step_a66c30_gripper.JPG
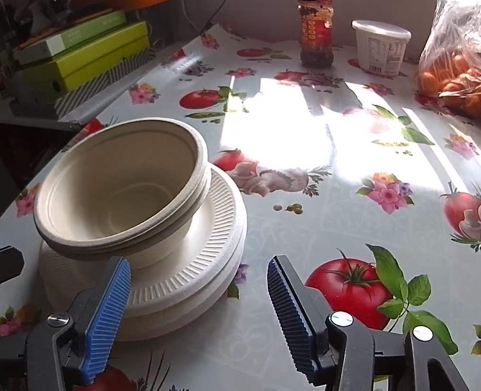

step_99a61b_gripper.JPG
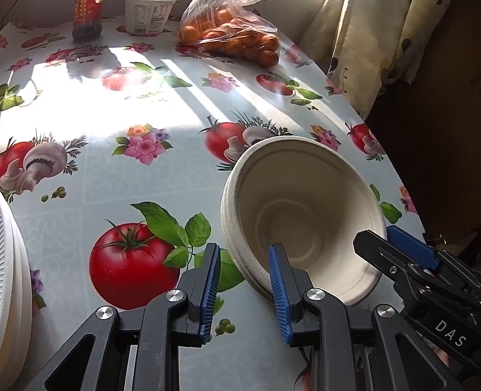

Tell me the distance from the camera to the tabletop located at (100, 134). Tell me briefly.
I'd estimate 20.3 cm.

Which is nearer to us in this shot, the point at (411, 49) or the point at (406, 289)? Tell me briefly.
The point at (406, 289), it seems.

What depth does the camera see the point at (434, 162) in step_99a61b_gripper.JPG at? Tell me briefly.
Around 71.5 cm.

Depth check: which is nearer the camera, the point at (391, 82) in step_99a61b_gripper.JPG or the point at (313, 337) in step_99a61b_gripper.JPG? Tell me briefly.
The point at (313, 337) in step_99a61b_gripper.JPG is nearer.

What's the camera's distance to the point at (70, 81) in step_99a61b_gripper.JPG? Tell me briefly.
It's 23.2 cm away.

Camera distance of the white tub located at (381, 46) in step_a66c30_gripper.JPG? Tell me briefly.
Somewhere near 42.8 cm.

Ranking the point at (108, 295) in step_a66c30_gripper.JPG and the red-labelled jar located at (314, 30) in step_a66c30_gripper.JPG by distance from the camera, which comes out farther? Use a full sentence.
The farther one is the red-labelled jar located at (314, 30) in step_a66c30_gripper.JPG.

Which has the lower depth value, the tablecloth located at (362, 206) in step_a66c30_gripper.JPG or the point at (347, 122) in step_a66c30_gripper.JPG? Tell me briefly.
The tablecloth located at (362, 206) in step_a66c30_gripper.JPG.

